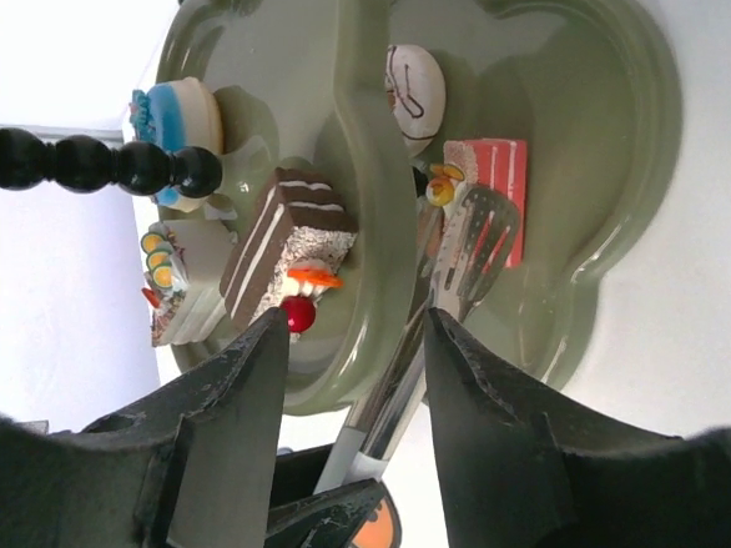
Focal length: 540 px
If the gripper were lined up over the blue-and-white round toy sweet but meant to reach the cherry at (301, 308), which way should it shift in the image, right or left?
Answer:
right
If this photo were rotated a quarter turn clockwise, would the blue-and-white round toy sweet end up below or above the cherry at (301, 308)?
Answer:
above
